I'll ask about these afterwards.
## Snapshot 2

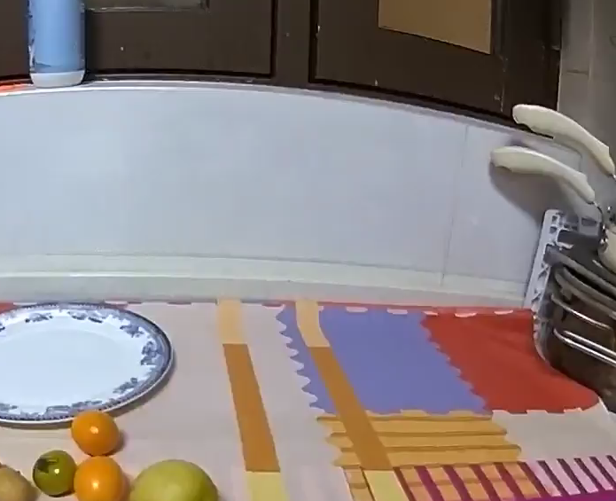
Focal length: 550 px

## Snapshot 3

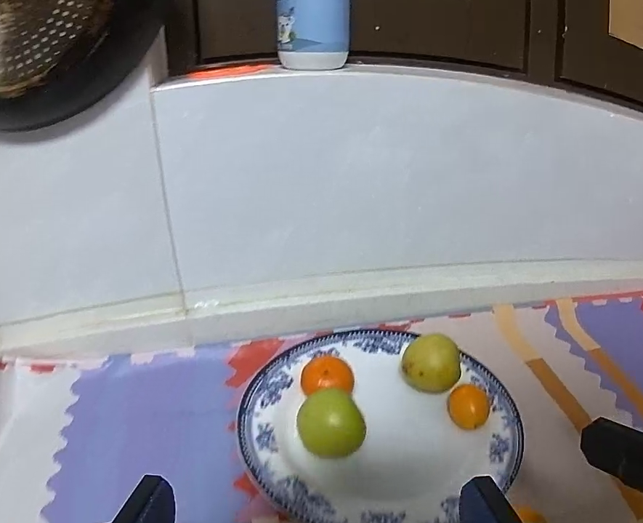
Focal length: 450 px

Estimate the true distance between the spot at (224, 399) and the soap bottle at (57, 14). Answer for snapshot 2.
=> 40.9 centimetres.
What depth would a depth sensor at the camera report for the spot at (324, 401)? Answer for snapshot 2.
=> 44.8 centimetres.
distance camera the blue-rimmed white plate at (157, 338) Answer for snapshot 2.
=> 48.6 centimetres.
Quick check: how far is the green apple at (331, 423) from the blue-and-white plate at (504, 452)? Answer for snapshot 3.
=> 12.8 centimetres.
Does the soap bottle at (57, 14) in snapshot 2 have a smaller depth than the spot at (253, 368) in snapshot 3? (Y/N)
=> N.
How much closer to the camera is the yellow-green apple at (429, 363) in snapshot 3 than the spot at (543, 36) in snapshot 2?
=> 33.3 centimetres.
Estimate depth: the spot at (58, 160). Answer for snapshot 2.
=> 51.5 centimetres.
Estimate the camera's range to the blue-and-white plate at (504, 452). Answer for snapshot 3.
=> 27.6 centimetres.
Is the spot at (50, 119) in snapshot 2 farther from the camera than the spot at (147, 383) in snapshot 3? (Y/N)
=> Y.
